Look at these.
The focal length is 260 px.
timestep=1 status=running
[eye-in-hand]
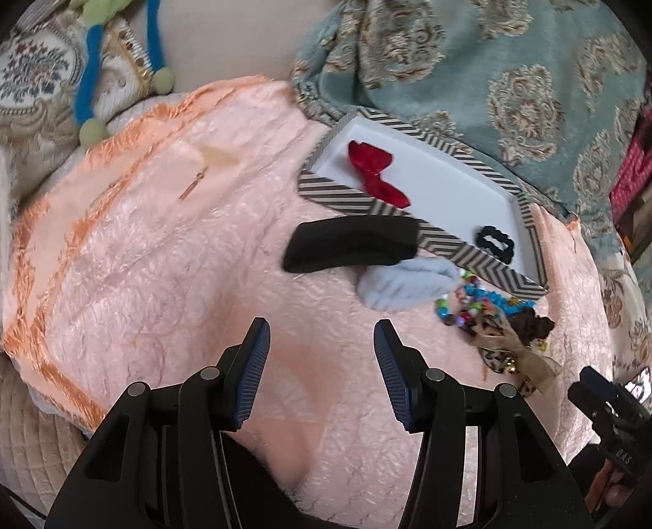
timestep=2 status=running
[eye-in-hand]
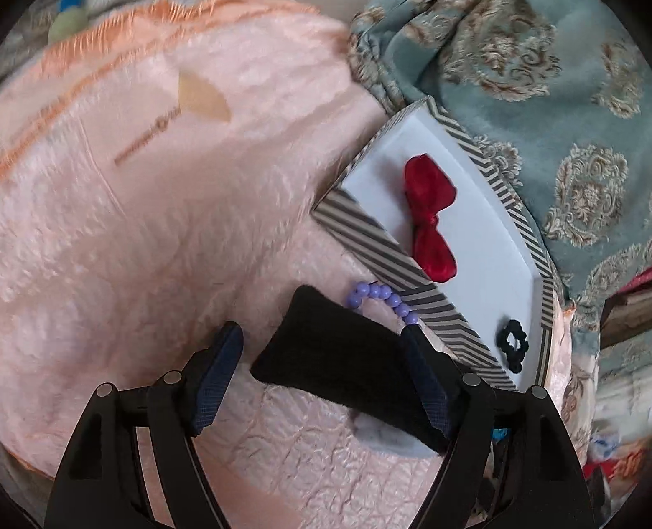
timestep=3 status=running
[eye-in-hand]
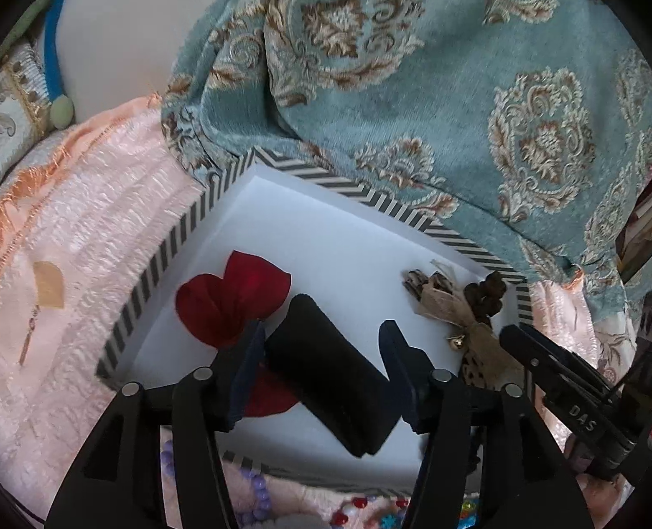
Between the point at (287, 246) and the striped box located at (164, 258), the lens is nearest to the striped box located at (164, 258).
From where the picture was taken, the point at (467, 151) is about twenty-five centimetres away.
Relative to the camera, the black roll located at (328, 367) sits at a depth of thirteen centimetres.
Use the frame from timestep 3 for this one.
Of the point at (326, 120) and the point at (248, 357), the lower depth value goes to the point at (248, 357).
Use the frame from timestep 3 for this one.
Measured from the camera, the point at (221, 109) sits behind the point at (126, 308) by ten centimetres.
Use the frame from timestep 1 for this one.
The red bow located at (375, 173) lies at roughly twenty-nine centimetres from the camera.
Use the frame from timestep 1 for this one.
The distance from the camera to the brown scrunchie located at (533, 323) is twenty centimetres.
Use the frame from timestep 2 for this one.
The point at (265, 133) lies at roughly sixteen centimetres from the camera.
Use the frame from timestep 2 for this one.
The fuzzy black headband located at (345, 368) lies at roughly ten centimetres from the camera.
